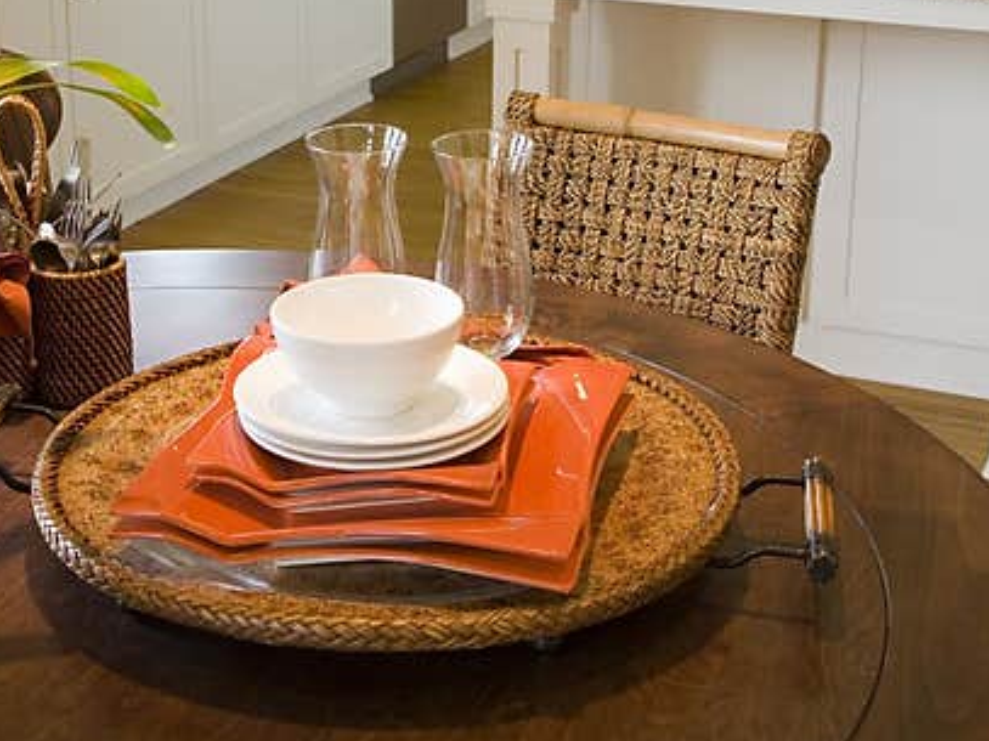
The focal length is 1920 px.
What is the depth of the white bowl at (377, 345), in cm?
135.2
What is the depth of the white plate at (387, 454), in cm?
133.9
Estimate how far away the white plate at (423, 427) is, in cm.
138.2
